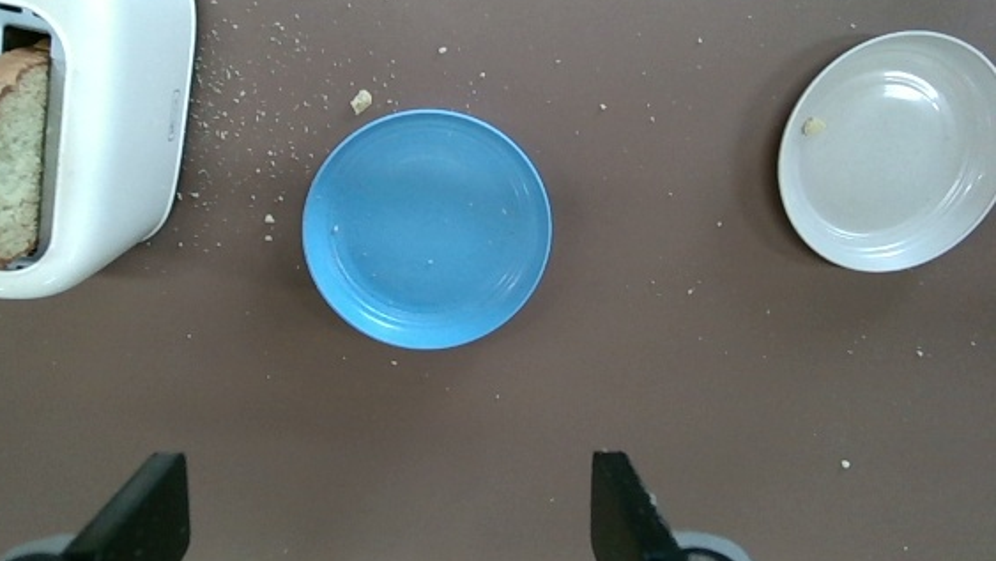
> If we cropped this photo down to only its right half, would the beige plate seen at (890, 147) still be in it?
Yes.
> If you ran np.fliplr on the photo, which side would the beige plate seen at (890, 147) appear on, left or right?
Left.
